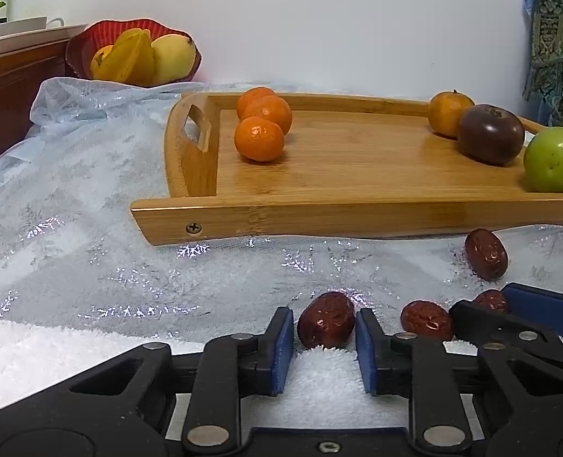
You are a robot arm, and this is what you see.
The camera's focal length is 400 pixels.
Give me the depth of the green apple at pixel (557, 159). ~0.240 m
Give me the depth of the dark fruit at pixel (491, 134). ~0.308 m
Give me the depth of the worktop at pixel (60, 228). ~0.227 m
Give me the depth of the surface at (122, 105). ~0.434 m
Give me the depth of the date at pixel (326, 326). ~0.140 m
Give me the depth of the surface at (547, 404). ~0.058 m
